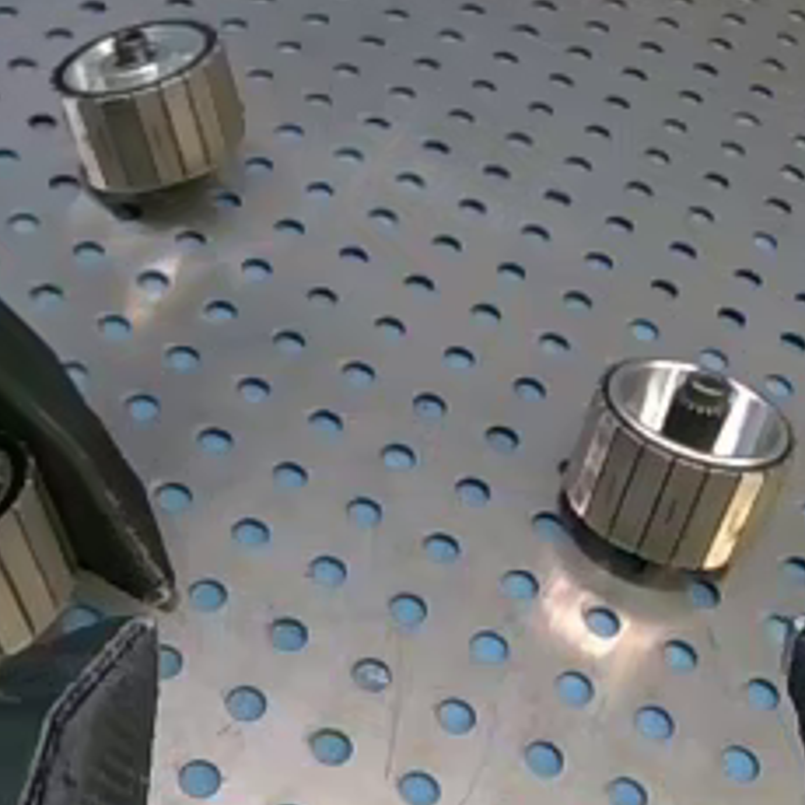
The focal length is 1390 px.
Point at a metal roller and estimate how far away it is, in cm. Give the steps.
Pixel: (673, 463)
Edge pixels: (639, 559), (713, 373)
Apparent size = sqrt((713 - 639)**2 + (559 - 373)**2) = 200 px
Actual size ~ 3.4 cm
Distance = focal length * actual size / apparent size = 1390 * 3.4 / 200 = 23.6 cm
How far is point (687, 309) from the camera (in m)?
0.288
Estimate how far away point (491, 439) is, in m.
0.261
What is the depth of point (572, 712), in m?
0.224
